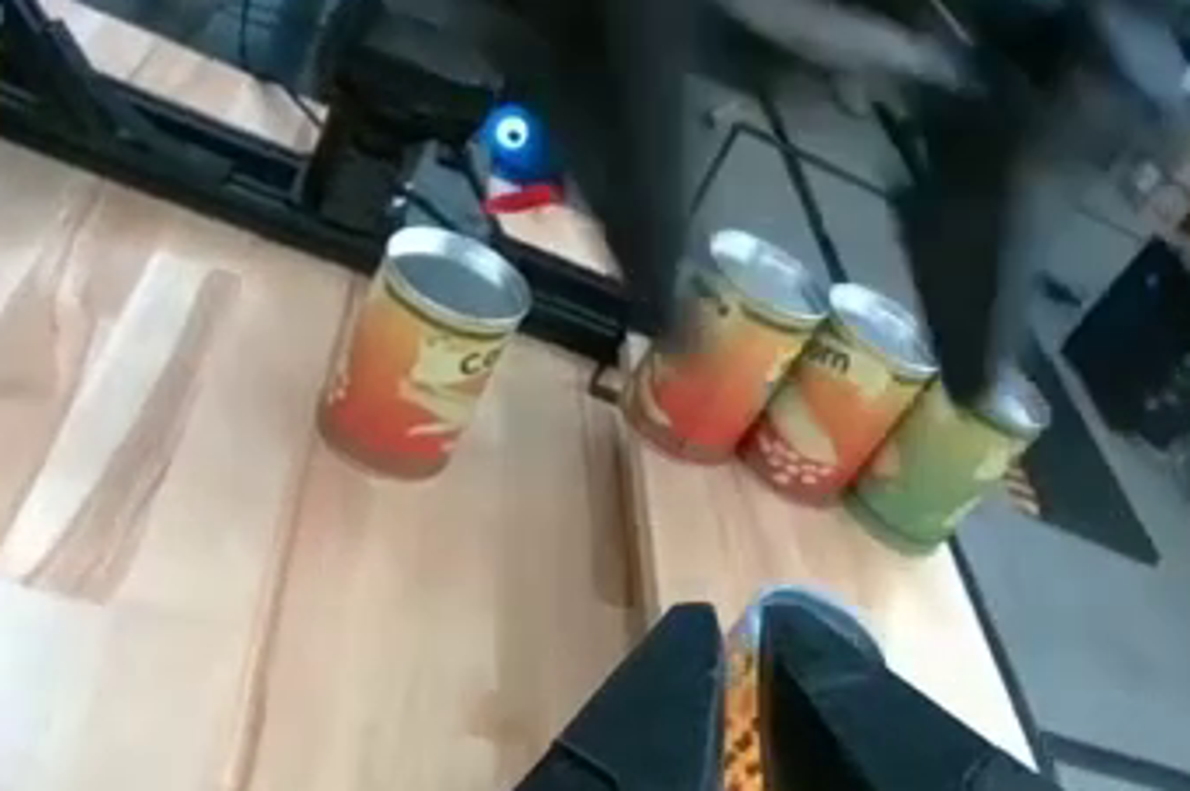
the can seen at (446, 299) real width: 64 millimetres
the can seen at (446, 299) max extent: 114 millimetres
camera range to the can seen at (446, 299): 487 millimetres
